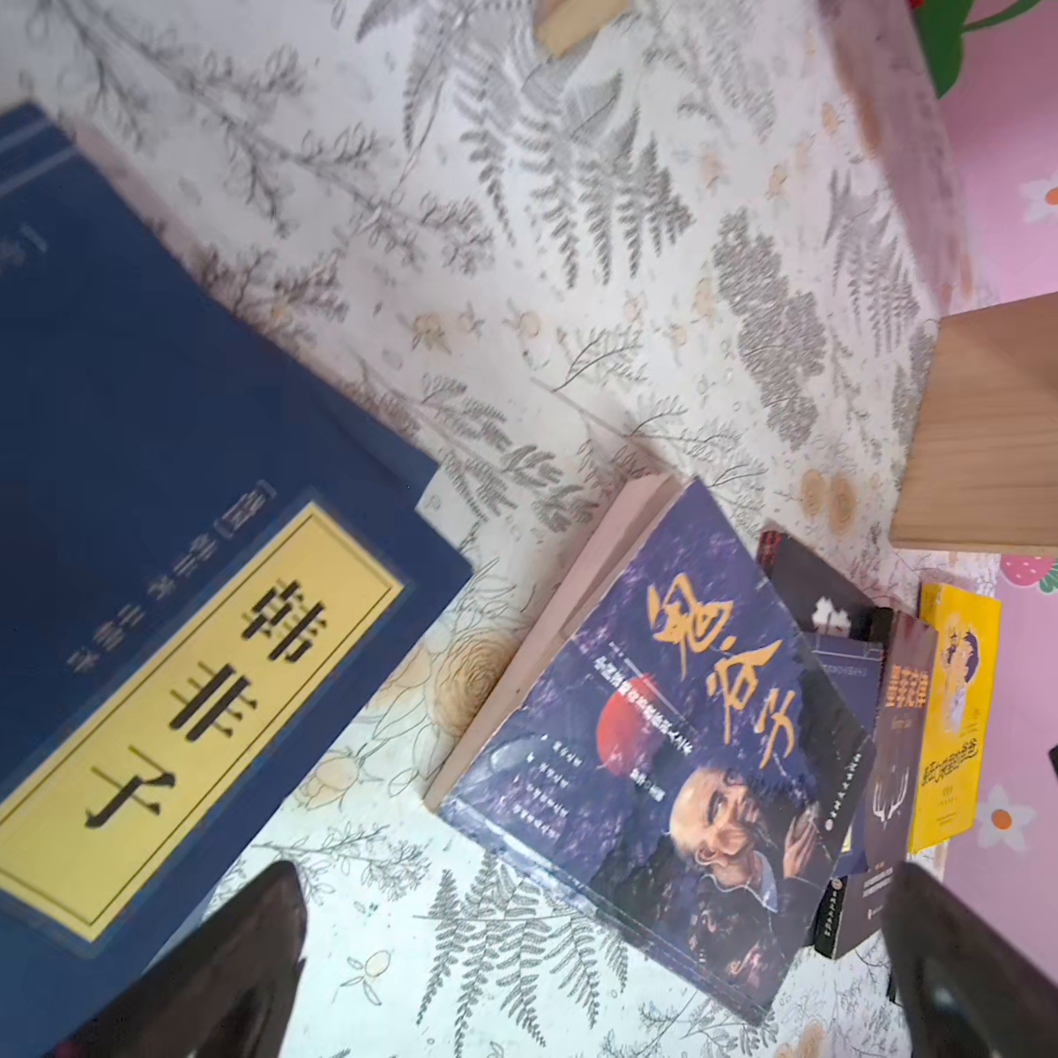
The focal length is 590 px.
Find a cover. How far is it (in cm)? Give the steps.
Location: (670, 780)
Endpoints: (599, 915), (804, 638)
Span in the image = sqrt((804 - 599)^2 + (915 - 638)^2) = 345 px
Actual span ≈ 14.0 cm
Depth = focal length * actual span / span in the image = 590 * 14.0 / 345 = 23.9 cm
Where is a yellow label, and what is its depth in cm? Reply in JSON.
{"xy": [77, 839], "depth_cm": 11.9}
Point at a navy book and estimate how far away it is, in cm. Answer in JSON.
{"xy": [112, 575], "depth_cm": 12.6}
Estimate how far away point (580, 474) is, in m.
0.243
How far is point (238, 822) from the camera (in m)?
0.135
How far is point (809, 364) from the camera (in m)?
0.358
